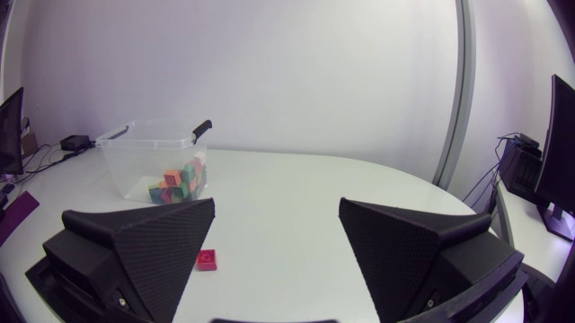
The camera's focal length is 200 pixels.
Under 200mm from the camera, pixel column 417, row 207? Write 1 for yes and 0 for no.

0

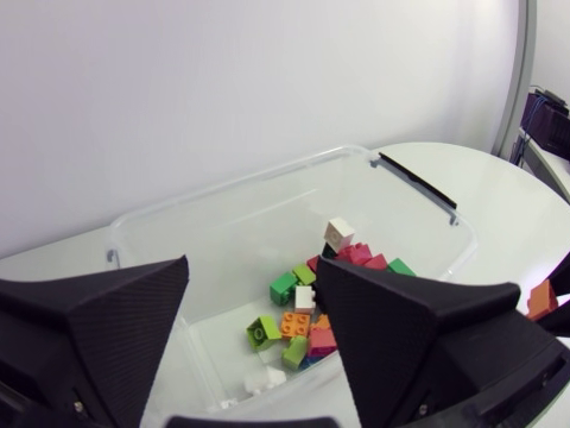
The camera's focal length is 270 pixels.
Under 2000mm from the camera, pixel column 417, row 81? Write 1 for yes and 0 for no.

1

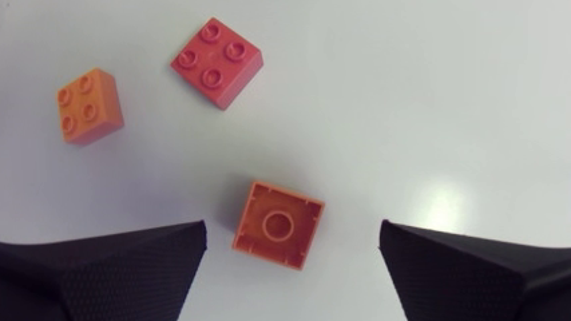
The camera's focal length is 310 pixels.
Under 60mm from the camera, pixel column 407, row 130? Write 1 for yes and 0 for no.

0

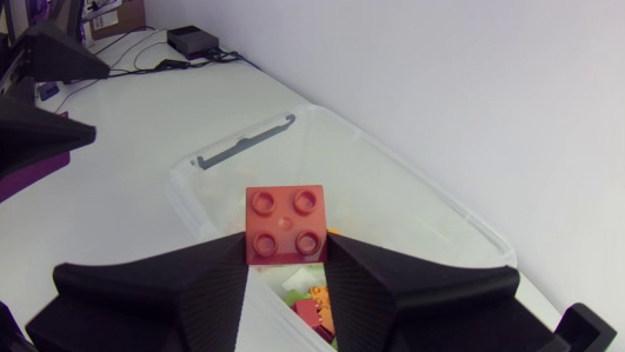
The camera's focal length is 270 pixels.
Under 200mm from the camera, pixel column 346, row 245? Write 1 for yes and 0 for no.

1

